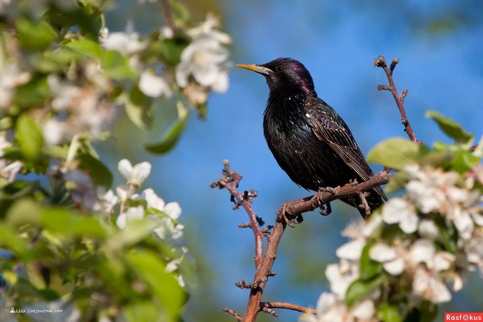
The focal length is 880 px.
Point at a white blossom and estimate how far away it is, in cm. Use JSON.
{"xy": [205, 58], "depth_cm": 56.6}
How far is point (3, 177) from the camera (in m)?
0.598
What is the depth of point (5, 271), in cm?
57.0
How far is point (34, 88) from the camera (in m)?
0.559
